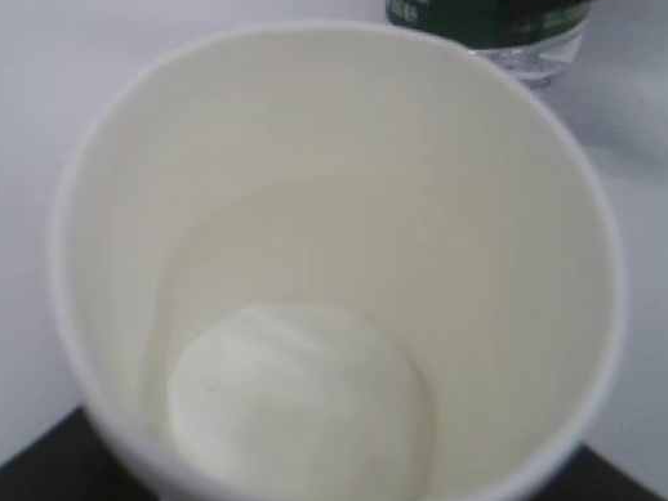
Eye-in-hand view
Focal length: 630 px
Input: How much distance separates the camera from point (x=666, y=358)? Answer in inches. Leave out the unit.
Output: 7.0
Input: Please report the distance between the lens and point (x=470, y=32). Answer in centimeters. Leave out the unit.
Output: 18.7
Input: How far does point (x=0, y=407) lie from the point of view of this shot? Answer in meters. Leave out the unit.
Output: 0.180
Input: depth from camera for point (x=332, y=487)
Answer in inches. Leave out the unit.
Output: 5.9
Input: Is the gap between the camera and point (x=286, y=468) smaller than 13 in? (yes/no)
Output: yes
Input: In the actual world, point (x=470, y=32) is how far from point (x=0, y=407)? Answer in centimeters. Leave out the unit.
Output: 17.3
